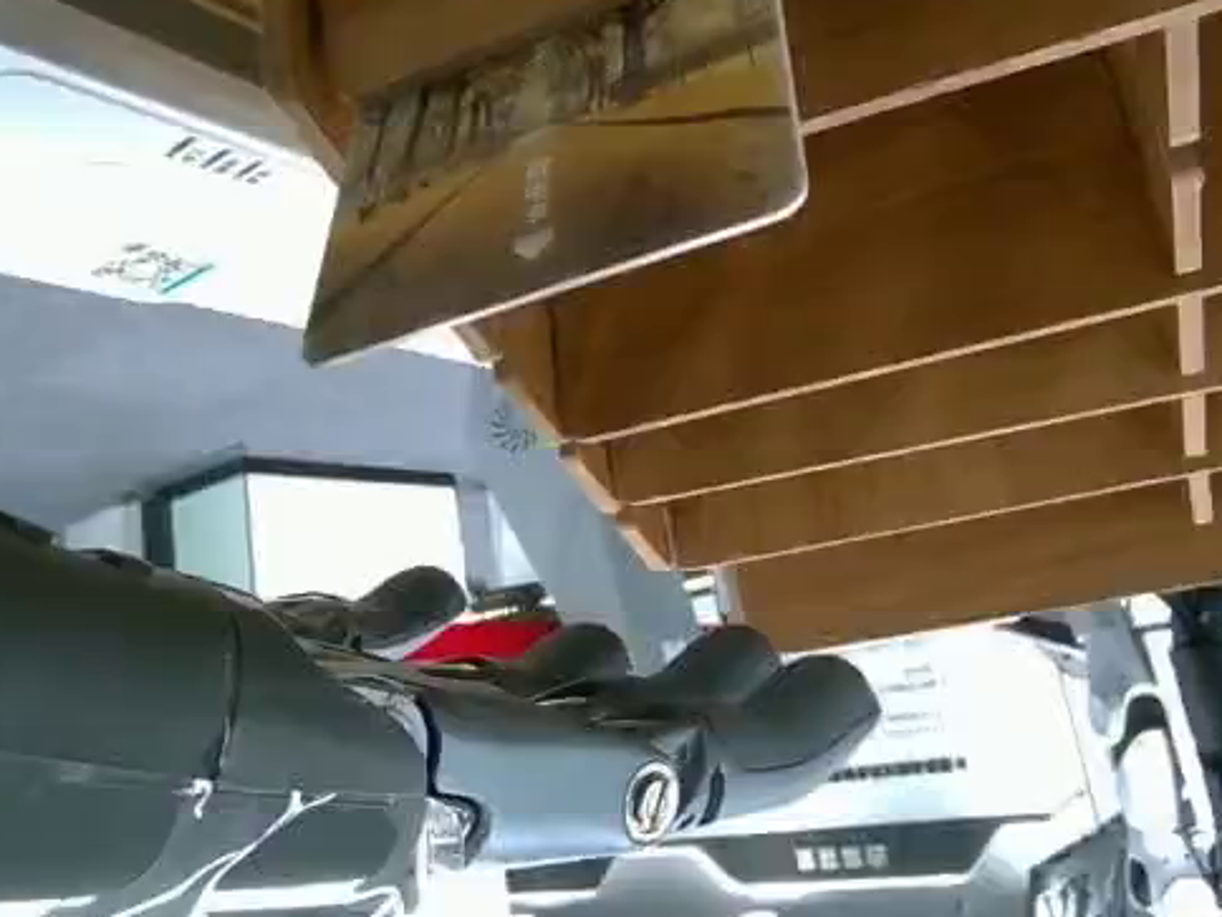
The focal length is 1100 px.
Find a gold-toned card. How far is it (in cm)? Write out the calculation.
Location: (564, 142)
Endpoints: (330, 237), (790, 77)
Span in the image = sqrt((790 - 330)^2 + (237 - 77)^2) = 487 px
True span: about 5.3 cm
Distance = focal length * true span / span in the image = 1100 * 5.3 / 487 = 12.0 cm
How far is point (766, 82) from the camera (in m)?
0.11
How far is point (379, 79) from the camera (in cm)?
13.4
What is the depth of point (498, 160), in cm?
11.8
